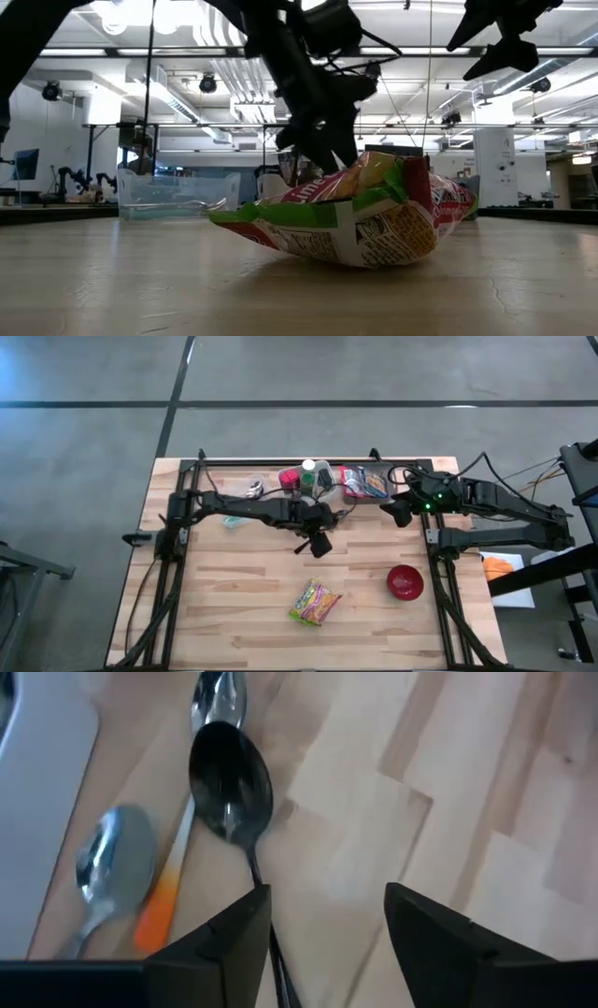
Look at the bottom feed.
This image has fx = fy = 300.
1. How far do you have to raise or lower the gripper, in its own frame, to point straight at the black spoon at x=230, y=782? Roughly is fine. Use a full sentence.
Looking through the wrist camera, the vertical separation between the gripper's forward line and the black spoon at x=230, y=782 is 31 millimetres up.
2. I need to line up with the black spoon at x=230, y=782. How far sideways? Roughly is fine. Use a full sentence.
I need to move sideways to line up with the black spoon at x=230, y=782, and the move is 48 millimetres left.
3. remaining fingertip advance to the black spoon at x=230, y=782? Roughly is fine. Use a full sentence.
The along-axis distance from the fingertips to the black spoon at x=230, y=782 works out to 66 millimetres.
